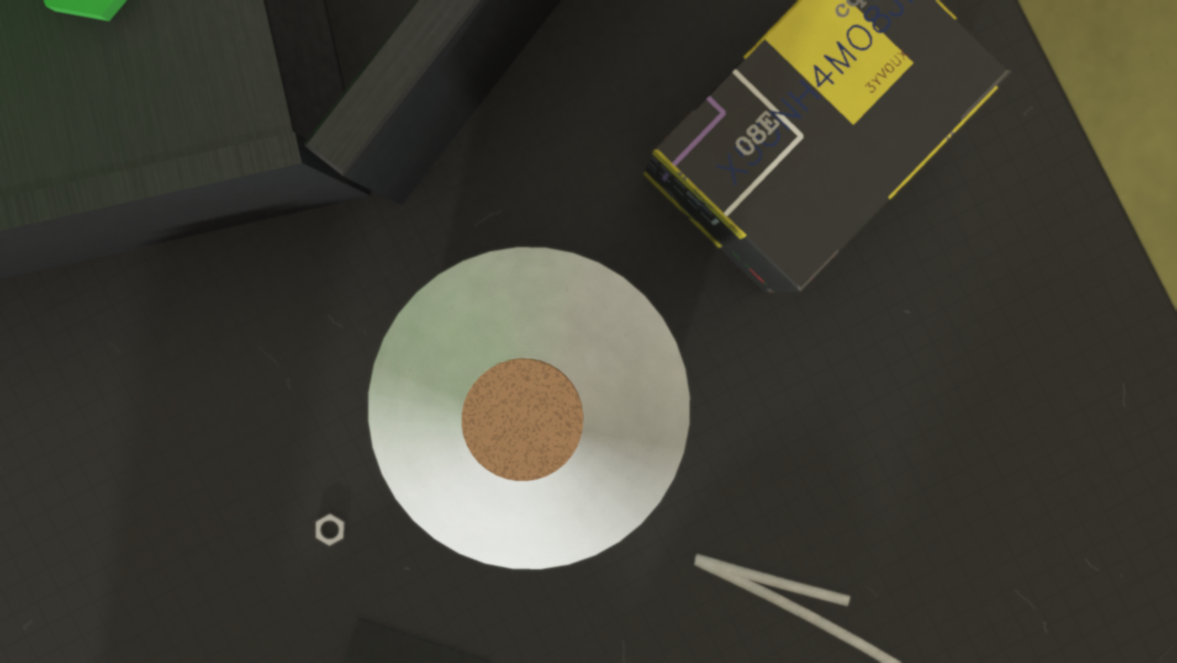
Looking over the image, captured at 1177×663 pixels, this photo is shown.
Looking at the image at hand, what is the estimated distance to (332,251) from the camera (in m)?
1.00

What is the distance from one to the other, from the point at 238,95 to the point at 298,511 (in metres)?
0.27

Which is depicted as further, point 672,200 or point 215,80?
point 672,200

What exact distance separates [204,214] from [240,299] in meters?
0.11

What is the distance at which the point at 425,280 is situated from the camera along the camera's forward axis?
39.50 inches

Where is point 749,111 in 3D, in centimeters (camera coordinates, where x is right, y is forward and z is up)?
(4.8, 83.6, 6.5)

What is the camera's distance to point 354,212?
3.291 feet

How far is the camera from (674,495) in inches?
39.53

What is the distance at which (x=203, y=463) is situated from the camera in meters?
1.00

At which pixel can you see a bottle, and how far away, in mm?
(529, 407), 693 mm

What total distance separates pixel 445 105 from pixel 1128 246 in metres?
0.27

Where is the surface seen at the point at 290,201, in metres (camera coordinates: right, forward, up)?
(-0.098, 0.928, 0.043)

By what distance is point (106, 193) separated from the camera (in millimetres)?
762

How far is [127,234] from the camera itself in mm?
907

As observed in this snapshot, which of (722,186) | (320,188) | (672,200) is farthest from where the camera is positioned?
(672,200)

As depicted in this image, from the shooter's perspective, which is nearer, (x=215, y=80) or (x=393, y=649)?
(x=215, y=80)

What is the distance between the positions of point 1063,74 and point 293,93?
38.70 inches

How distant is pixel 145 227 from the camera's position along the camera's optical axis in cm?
89.2
